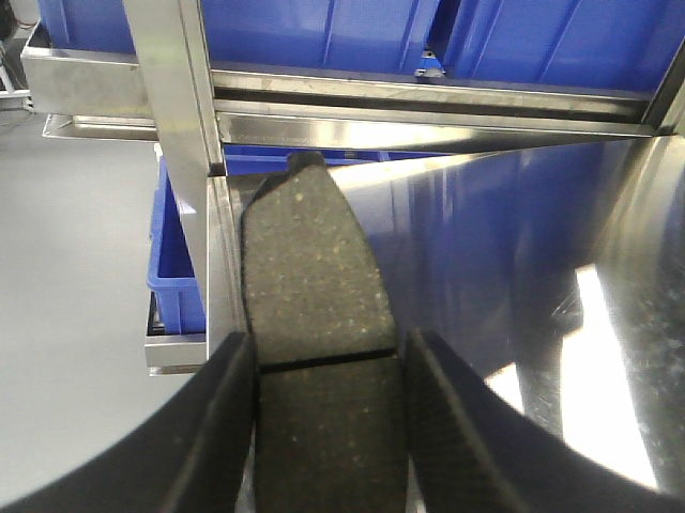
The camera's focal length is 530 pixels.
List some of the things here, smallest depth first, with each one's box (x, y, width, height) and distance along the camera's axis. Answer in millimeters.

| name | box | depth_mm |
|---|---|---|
| blue plastic bin | [39, 0, 400, 74] | 630 |
| blue plastic bin | [429, 0, 256, 92] | 691 |
| blue plastic bin | [148, 146, 288, 189] | 837 |

